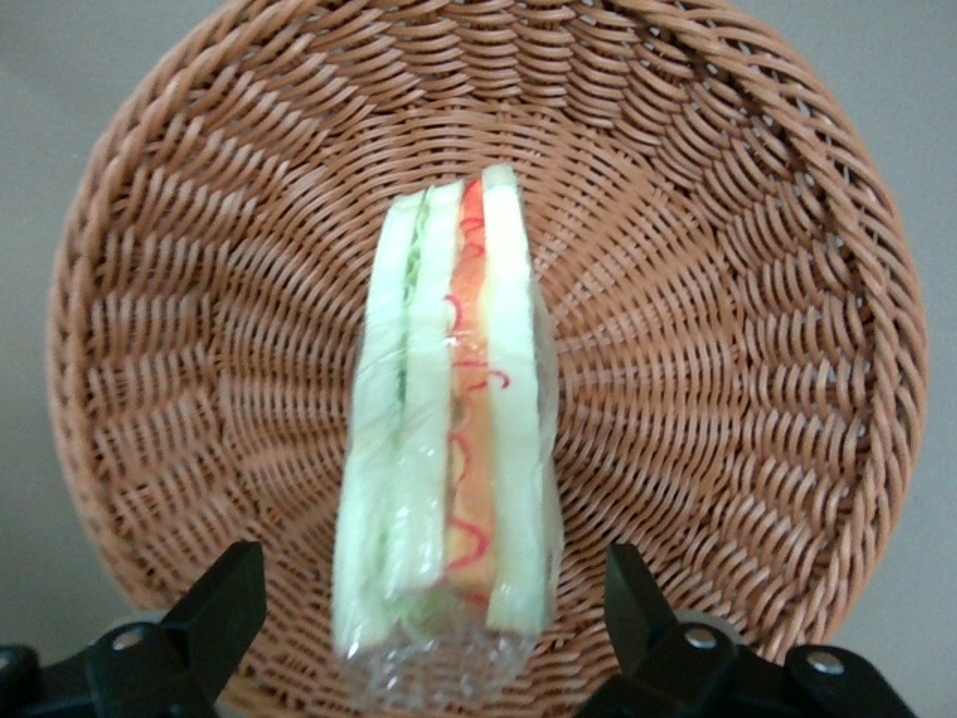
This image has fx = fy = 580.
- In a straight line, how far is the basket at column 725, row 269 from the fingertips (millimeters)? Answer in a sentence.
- The separation between the fingertips and the basket at column 725, row 269 measures 148 millimeters.
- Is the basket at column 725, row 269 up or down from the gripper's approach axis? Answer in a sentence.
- In the gripper frame, the vertical direction toward the basket at column 725, row 269 is up.
